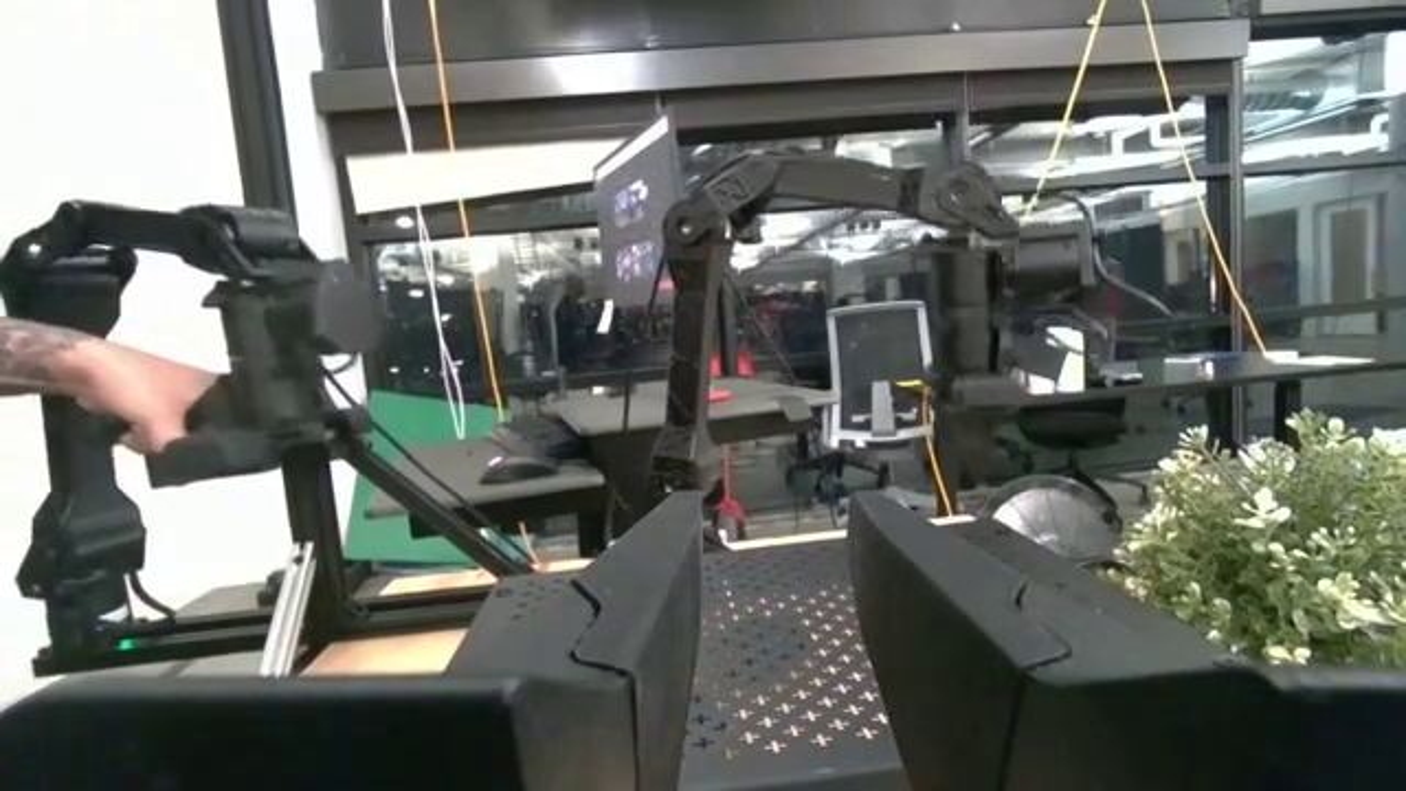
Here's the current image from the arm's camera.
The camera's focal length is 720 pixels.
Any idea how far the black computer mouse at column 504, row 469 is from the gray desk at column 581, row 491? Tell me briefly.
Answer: 153 mm or so.
